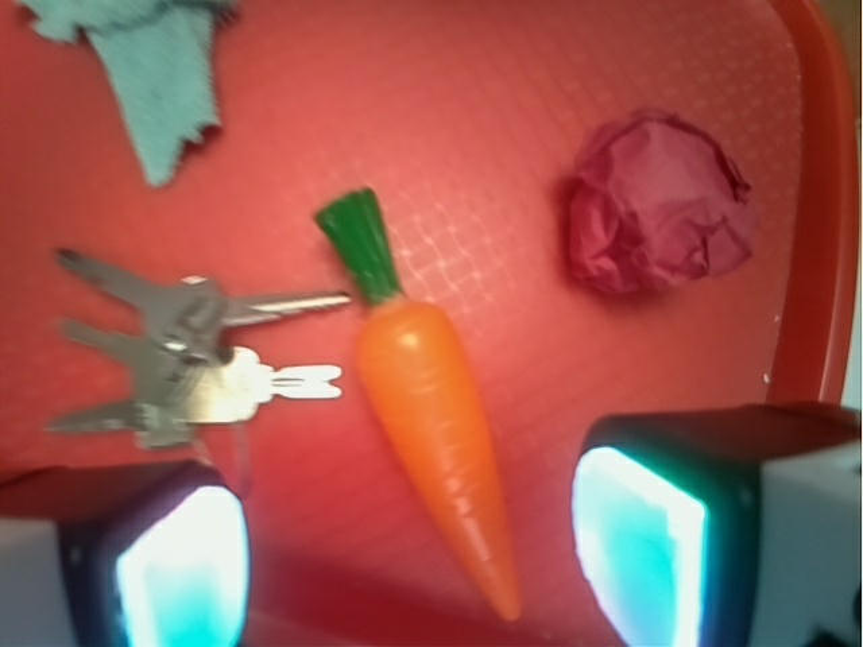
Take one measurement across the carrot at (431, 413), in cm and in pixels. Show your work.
True size ≈ 12.1 cm
Edges: (344, 195), (513, 618)
Size in the image = √((513 - 344)² + (618 - 195)²) = 456 px
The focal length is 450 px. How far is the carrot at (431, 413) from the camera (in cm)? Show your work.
Distance = focal length · true size / size in the image = 450 · 12.1 / 456 = 11.9 cm
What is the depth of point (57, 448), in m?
0.13
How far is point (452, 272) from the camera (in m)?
0.14
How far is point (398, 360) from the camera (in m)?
0.11
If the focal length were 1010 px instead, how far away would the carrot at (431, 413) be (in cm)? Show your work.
Distance = focal length · true size / size in the image = 1010 · 12.1 / 456 = 26.8 cm
